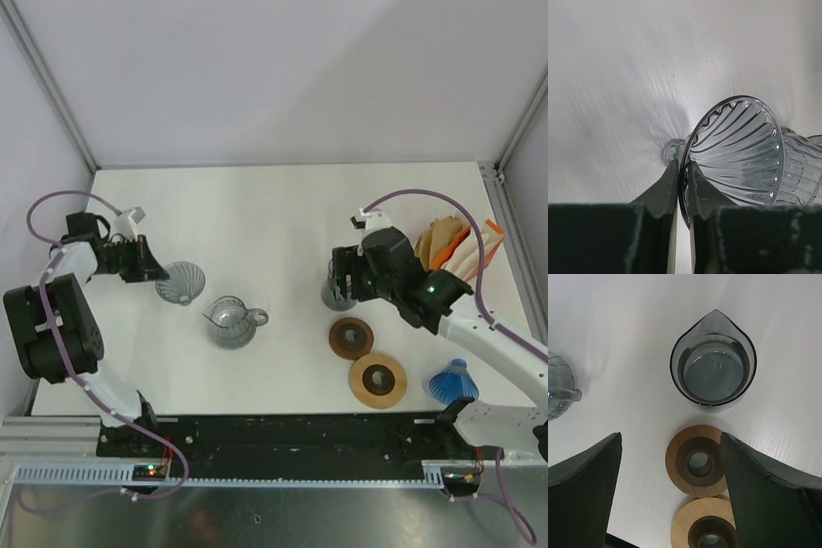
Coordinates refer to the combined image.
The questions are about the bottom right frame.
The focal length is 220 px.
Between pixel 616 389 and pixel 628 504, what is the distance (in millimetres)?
175

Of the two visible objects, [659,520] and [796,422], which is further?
[659,520]

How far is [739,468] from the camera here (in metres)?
0.111

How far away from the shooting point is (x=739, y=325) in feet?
1.021

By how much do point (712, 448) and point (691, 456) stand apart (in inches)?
1.22

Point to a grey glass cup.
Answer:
[713, 367]

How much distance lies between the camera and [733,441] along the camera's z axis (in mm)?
125

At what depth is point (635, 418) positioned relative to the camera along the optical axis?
1.091ft

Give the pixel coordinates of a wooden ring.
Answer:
(700, 461)

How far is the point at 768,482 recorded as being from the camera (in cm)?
8.0

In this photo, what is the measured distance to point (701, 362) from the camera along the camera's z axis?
314 mm

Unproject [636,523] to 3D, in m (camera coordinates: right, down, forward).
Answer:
(-0.074, 0.170, 0.334)

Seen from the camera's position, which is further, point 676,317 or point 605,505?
point 676,317

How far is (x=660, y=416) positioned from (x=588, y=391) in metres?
0.122

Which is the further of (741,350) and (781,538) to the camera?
(741,350)

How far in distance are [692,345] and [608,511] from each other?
153 millimetres

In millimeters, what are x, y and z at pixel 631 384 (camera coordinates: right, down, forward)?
(-82, -42, 333)

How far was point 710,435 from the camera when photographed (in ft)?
1.004

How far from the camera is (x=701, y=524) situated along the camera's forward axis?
0.999 ft
